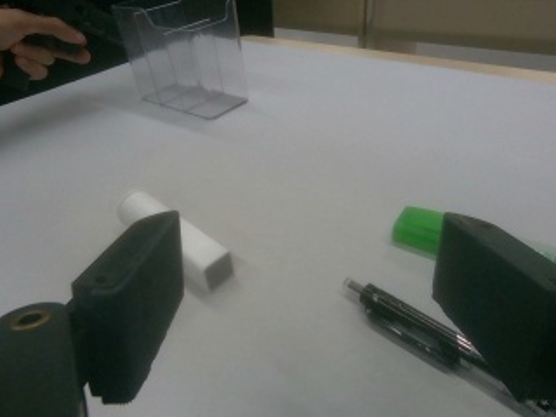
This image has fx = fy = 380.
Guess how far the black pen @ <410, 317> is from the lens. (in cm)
The camera is 17.0 centimeters from the black pen @ <410, 317>.
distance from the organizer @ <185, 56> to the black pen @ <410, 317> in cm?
~30.5 centimeters
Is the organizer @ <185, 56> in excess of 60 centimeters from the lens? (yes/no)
No
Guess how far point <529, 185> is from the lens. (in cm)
The depth is 25.3 centimeters.
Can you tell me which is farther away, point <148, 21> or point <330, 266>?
Point <148, 21>.
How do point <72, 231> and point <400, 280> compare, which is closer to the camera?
Point <400, 280> is the nearer one.
